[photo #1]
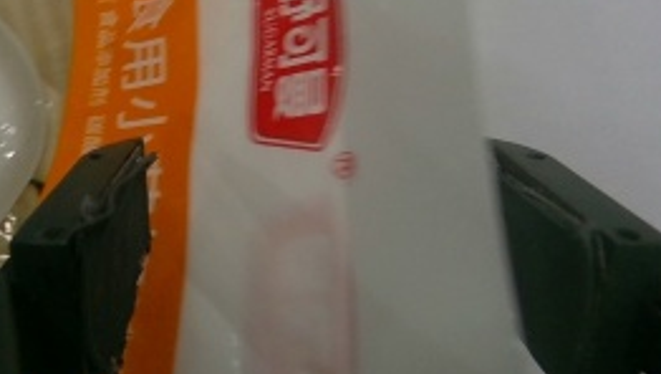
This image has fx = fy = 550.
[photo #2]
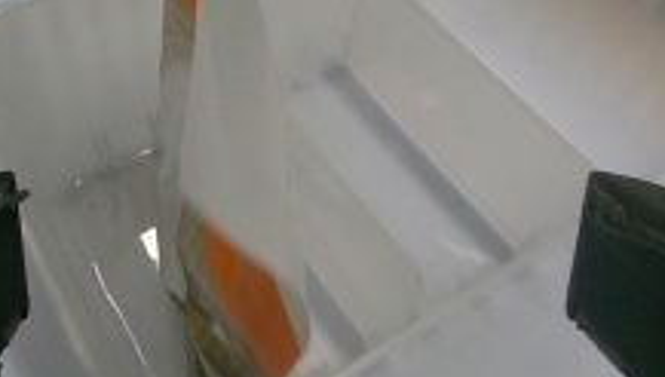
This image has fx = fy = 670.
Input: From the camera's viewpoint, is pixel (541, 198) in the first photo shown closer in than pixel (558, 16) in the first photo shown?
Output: Yes
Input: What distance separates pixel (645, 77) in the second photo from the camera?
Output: Looks like 27.1 cm.
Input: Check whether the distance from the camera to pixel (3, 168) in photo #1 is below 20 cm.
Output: Yes
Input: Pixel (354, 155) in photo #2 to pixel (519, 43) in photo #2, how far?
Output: They're about 9.1 cm apart.
